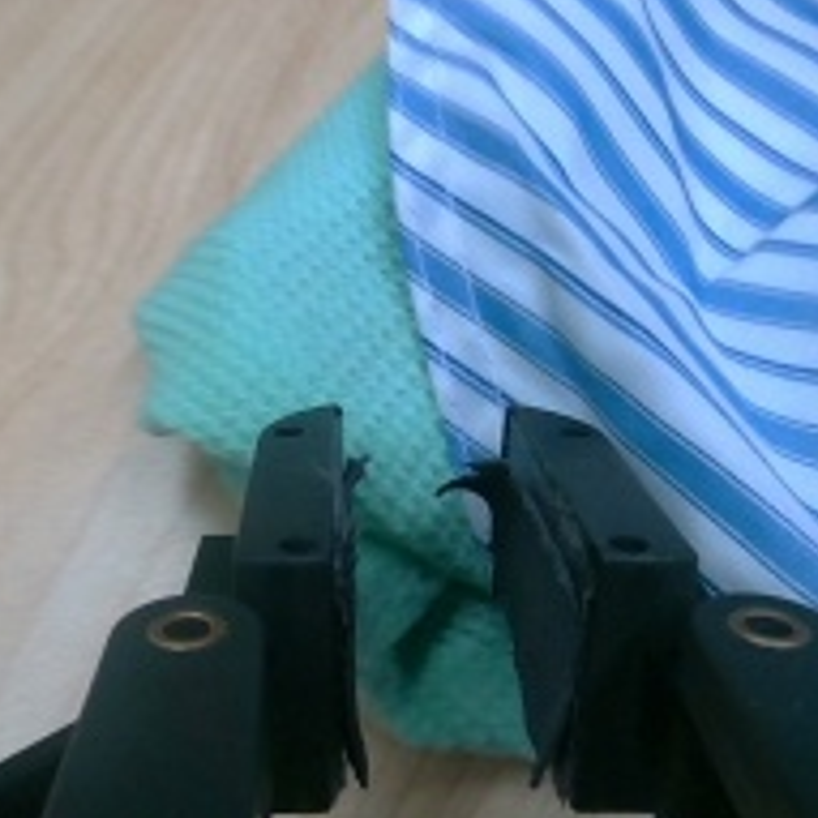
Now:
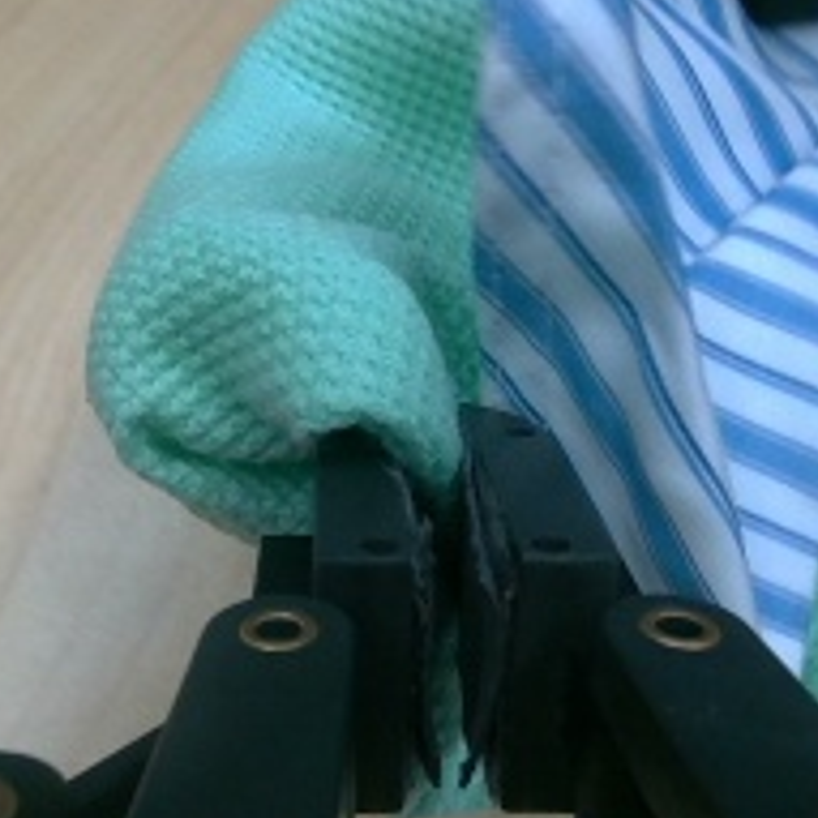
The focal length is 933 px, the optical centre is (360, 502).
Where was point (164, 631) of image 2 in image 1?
hidden
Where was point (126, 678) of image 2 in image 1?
hidden
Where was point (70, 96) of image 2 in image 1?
out of view
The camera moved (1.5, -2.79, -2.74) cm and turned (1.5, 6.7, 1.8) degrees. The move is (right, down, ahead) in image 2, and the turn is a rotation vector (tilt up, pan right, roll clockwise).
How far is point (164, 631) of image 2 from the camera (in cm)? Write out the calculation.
In image 1: hidden, so can't triangulate
Depth ≈ 15.7 cm
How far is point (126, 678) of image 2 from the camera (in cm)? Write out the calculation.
In image 1: hidden, so can't triangulate
Depth ≈ 15.4 cm
